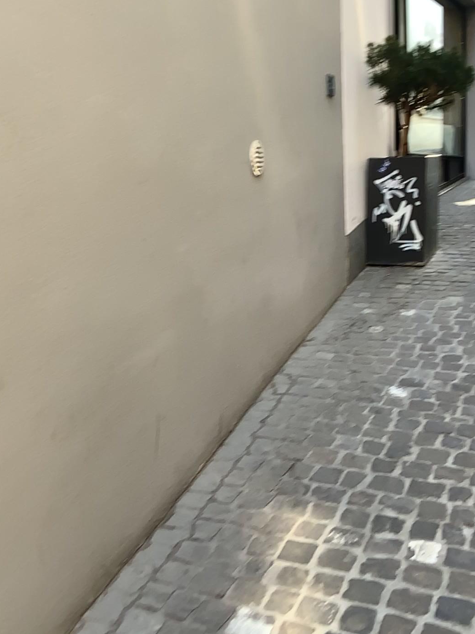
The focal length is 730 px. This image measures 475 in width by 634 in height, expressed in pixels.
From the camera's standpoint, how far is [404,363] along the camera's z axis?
3.41m

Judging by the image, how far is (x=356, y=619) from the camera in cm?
183

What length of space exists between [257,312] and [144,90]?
126cm

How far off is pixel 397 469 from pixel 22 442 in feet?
4.38

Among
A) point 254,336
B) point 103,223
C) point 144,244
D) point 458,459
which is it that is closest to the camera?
point 103,223

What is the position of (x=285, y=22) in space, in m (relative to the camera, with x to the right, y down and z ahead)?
(0.23, -1.42, 3.44)

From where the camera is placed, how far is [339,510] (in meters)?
2.29

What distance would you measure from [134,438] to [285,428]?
0.83m

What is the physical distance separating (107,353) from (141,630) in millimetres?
708

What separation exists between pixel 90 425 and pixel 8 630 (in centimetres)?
52

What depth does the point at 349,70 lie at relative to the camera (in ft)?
15.5

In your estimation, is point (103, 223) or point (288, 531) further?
point (288, 531)

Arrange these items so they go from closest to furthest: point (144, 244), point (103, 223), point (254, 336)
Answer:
1. point (103, 223)
2. point (144, 244)
3. point (254, 336)

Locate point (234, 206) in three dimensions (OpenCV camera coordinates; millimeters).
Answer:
(-15, -438, 2877)

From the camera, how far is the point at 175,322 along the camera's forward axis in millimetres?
2415

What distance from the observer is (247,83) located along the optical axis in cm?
300

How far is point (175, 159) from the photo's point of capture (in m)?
2.38

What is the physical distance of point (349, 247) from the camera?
491cm

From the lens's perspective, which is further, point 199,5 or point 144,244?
point 199,5

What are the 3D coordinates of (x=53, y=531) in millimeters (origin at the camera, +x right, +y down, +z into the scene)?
(-452, 523, 1806)

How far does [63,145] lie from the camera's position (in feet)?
5.82

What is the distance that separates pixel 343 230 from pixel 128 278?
2.84 meters
